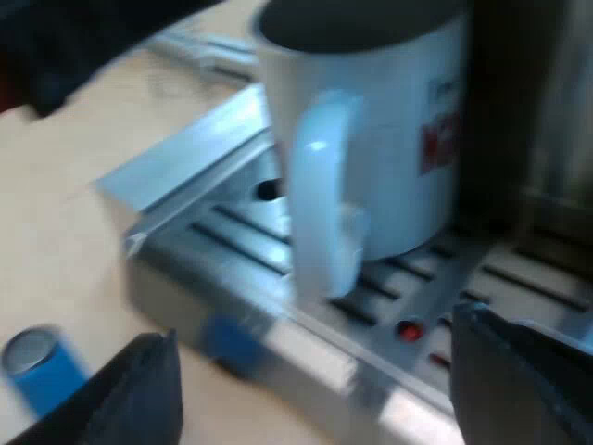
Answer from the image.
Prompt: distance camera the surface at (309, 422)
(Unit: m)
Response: 0.254 m.

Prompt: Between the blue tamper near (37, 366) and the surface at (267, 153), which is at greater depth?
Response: The surface at (267, 153).

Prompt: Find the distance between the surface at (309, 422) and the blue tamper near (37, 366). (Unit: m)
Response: 0.115 m.

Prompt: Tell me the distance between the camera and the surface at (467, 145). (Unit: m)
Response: 0.263 m.

